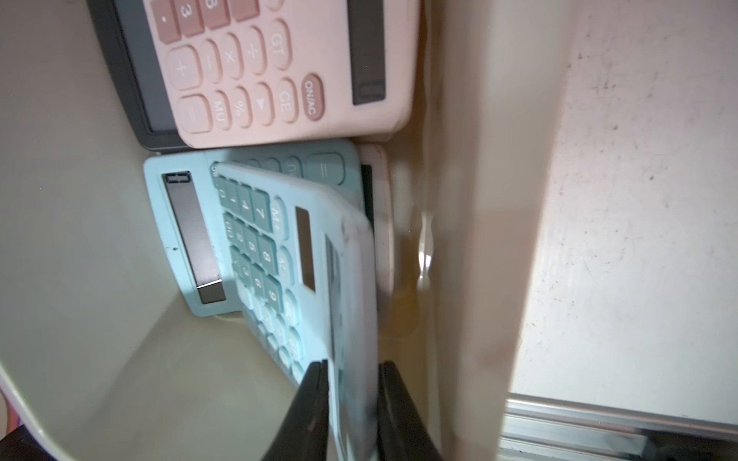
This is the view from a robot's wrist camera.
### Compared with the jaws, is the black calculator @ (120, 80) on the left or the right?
For alignment with the black calculator @ (120, 80), the direction of travel is left.

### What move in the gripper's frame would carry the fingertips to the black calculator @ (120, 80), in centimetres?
In the gripper's own frame, the offset from the fingertips to the black calculator @ (120, 80) is 14 cm left, 9 cm up and 11 cm forward.

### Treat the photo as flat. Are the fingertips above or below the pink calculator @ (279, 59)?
The fingertips appear below the pink calculator @ (279, 59) in the photo.

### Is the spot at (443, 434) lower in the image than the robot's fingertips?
Yes.

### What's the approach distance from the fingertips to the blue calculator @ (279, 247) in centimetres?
In the gripper's forward direction, the gap from the tips to the blue calculator @ (279, 247) measures 5 cm.

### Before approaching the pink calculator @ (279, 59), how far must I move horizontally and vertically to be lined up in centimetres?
To face the pink calculator @ (279, 59) head-on, the hand should translate 4 cm left and 10 cm up.

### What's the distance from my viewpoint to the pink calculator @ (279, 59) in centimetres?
From the viewpoint of this photo, the pink calculator @ (279, 59) is 12 cm away.

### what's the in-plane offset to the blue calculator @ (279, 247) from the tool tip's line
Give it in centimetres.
To point right at the blue calculator @ (279, 247), I need to shift 4 cm left and 2 cm up.

